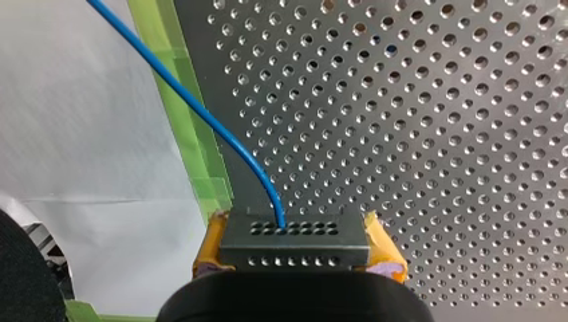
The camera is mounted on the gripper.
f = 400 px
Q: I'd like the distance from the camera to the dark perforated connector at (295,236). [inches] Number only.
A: 4.4
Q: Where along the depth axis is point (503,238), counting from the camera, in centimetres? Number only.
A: 36.5
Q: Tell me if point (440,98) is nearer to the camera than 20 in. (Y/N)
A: Y.
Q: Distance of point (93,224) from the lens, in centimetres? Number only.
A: 51.1
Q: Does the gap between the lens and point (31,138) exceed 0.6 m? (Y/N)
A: N.
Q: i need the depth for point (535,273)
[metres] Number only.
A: 0.378
